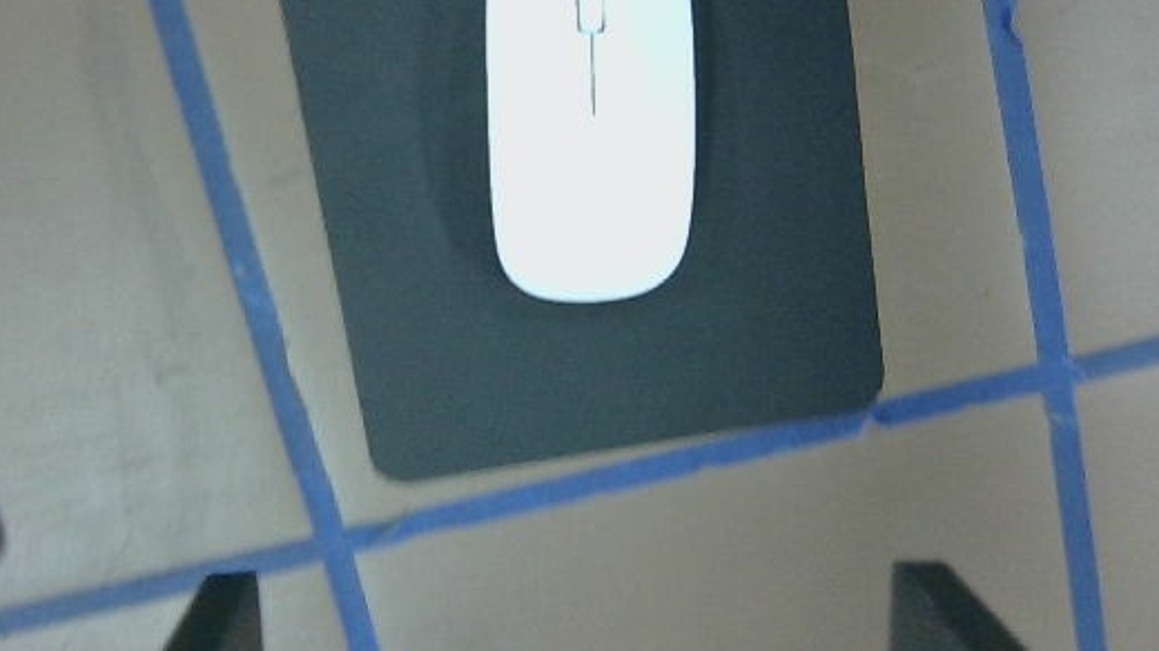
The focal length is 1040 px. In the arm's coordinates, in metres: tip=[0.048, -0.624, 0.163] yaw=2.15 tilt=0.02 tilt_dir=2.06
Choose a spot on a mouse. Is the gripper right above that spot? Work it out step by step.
Mouse: at (589, 39)
Where the gripper would land: (520, 343)
Offset right in the picture ~ 0.021 m
Offset up in the picture ~ 0.093 m
Picture right, in the arm's axes = (cos(yaw), sin(yaw)) = (cos(2.15), sin(2.15)) = (-0.547, 0.837)
Picture up, in the arm's axes = (-sin(yaw), cos(yaw)) = (-0.837, -0.547)
Move = offset right * picture right + offset up * picture up = 0.021 * (-0.547, 0.837) + 0.093 * (-0.837, -0.547) = (-0.089, -0.033) m
New position = tip + move = (0.048, -0.624) + (-0.089, -0.033) = (-0.041, -0.657) m
Length of the move = sqrt((-0.089)**2 + (-0.033)**2) = 0.095 m
Lined up (within 0.02 m)? 0.095 >= 0.02, so no
